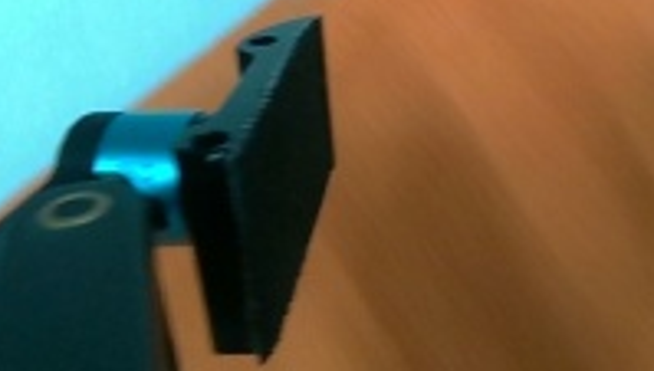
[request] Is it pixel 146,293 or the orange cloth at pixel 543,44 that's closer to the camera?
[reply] pixel 146,293
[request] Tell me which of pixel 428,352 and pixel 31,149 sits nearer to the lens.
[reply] pixel 428,352
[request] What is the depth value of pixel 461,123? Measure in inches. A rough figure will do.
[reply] 5
